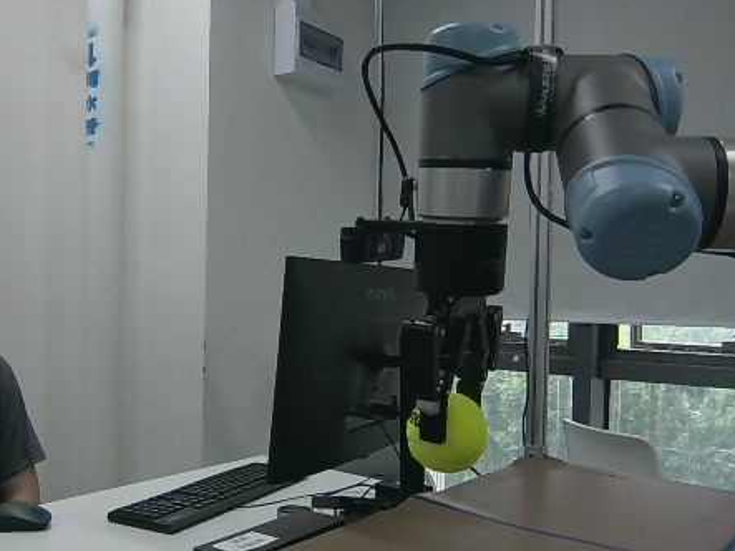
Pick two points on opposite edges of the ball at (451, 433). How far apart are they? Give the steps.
Physical size: about 6.5 cm
Opposite edges: (412, 451), (485, 419)
Size in the image = sqrt((485 - 412)^2 + (451 - 419)^2) = 80 px
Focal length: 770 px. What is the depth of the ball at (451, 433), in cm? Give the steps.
Depth = focal length * physical size / size in the image = 770 * 6.5 / 80 = 62.6 cm
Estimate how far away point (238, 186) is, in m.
2.553
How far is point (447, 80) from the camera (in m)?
0.585
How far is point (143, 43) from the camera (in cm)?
259.0
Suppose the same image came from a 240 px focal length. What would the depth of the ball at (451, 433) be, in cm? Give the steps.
Depth = focal length * physical size / size in the image = 240 * 6.5 / 80 = 19.5 cm
